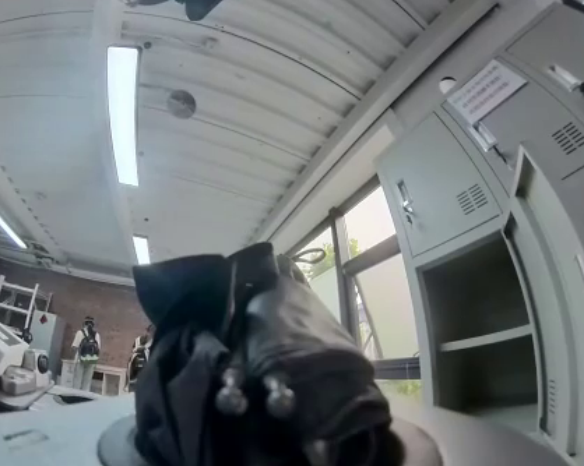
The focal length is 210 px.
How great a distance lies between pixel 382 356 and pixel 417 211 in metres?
1.293

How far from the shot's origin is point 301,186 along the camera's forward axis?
2163 mm

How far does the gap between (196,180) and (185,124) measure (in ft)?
2.195

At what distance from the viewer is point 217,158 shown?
2.046 metres

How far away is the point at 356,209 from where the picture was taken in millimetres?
2064

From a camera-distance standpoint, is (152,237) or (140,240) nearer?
(140,240)

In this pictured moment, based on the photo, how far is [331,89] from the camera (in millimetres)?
1597

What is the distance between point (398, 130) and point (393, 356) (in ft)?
5.190

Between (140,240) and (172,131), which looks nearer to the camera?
(172,131)

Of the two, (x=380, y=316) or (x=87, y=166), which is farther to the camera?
(x=87, y=166)

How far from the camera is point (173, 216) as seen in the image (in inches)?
104.80

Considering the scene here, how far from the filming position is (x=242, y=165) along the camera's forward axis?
2143 mm

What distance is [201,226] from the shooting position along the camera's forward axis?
289.0 centimetres

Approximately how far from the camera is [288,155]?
2.097 meters

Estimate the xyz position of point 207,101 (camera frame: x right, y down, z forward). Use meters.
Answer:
(-0.660, -1.119, 1.582)

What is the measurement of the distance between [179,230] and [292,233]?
171.6 centimetres

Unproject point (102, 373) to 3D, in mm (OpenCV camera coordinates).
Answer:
(-3576, 2502, 2463)

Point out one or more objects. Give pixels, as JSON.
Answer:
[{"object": "umbrella", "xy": [254, 409]}]
